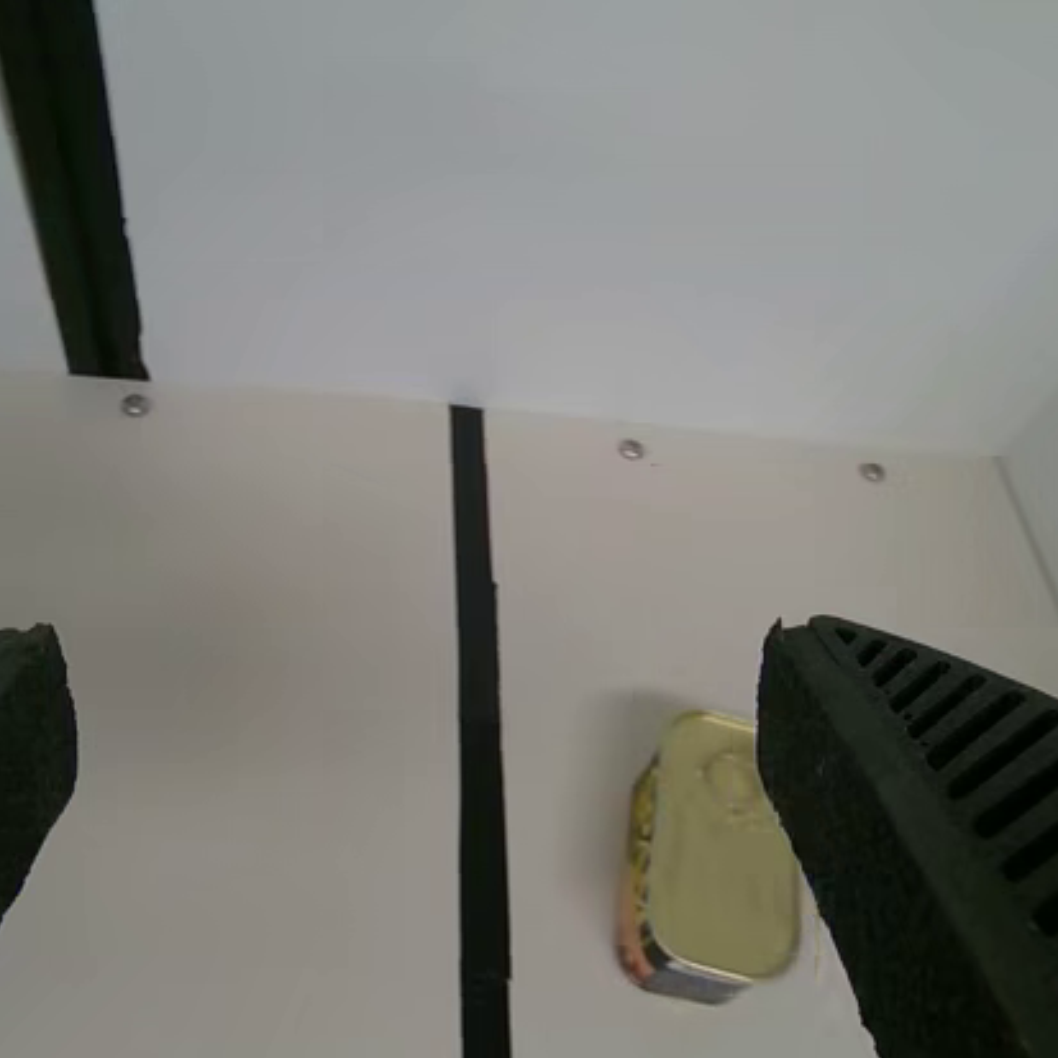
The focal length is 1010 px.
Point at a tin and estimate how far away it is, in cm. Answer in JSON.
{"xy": [716, 854], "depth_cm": 36.8}
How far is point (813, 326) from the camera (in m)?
0.504
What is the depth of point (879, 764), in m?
0.086
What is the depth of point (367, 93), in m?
0.395
